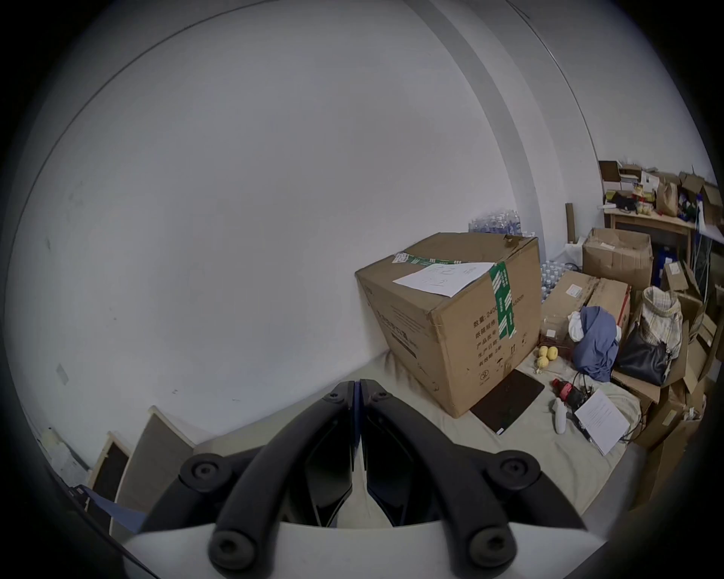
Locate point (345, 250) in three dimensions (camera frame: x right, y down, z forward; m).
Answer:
(-0.082, -0.200, 1.082)

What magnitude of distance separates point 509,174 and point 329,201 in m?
1.318

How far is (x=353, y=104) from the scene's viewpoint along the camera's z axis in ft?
2.883

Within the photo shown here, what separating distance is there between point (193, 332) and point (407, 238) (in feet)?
4.172

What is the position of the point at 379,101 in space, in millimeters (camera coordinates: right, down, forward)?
(99, -1075, 907)

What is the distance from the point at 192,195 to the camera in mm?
759

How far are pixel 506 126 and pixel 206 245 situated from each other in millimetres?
1967

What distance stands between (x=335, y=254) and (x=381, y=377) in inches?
26.02

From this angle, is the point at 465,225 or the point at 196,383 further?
the point at 465,225

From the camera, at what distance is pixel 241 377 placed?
1.002 metres

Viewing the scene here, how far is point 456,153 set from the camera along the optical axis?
1.128 meters

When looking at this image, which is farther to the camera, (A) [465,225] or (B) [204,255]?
(A) [465,225]

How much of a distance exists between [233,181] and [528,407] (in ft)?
5.045

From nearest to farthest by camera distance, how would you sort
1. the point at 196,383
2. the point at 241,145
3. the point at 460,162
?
the point at 241,145 < the point at 196,383 < the point at 460,162

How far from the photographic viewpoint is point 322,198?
0.979m

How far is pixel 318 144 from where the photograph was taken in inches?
35.47

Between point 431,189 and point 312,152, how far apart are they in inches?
27.82

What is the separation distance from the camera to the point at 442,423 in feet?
2.100

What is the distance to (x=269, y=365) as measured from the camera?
105.6cm

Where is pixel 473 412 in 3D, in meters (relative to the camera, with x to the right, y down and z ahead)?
(0.400, 0.441, 0.626)

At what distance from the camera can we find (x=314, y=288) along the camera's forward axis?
107.5 centimetres

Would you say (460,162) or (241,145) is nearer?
(241,145)

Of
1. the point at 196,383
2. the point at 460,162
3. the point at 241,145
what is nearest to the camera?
the point at 241,145
